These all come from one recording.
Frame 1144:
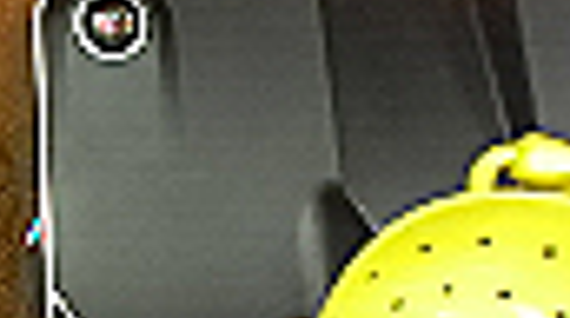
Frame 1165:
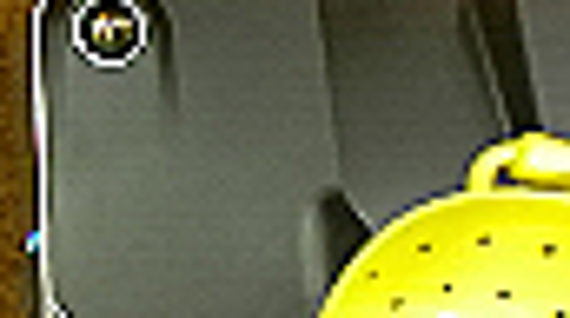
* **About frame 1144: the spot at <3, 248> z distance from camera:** 25.3in.
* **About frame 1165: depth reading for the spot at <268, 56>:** 18.8in.
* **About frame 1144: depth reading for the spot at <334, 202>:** 18.7in.
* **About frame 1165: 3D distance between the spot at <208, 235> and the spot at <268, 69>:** 5.4in.
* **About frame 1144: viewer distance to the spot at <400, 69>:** 21.9in.
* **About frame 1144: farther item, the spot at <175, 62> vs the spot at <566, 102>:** The spot at <566, 102>.
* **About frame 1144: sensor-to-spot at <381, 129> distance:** 21.0in.
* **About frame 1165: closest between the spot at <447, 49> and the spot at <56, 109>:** The spot at <56, 109>.
